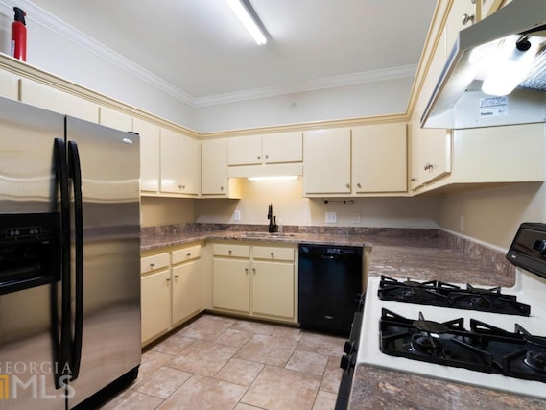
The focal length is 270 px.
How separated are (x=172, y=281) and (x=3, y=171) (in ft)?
5.18

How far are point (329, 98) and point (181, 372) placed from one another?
3022 millimetres

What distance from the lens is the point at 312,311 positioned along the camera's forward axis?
2.58 m

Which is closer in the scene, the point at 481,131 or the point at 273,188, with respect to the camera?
the point at 481,131

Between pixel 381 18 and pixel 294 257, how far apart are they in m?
2.15

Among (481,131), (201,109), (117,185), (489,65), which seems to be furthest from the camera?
(201,109)

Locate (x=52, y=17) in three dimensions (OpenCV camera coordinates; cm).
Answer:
(-168, -143, 207)

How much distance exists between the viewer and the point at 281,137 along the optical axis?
9.64 ft

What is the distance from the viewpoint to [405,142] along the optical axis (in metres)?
2.56

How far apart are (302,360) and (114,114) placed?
2.49 meters

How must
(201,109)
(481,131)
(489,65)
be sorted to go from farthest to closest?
1. (201,109)
2. (481,131)
3. (489,65)

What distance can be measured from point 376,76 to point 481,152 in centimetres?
211

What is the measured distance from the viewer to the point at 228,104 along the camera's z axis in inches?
140

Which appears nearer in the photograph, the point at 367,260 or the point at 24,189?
the point at 24,189

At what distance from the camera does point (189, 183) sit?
10.2 ft

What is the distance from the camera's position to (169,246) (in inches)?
96.2

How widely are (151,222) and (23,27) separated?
183 cm

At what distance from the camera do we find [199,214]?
3.69 meters

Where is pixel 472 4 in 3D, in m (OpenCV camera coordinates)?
(0.70, -0.70, 0.93)

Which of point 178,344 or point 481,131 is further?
point 178,344

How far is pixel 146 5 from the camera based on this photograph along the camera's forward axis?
1.95 metres

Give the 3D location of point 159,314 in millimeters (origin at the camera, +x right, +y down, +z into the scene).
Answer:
(-985, 953, 2353)

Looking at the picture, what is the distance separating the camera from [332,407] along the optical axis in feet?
5.40
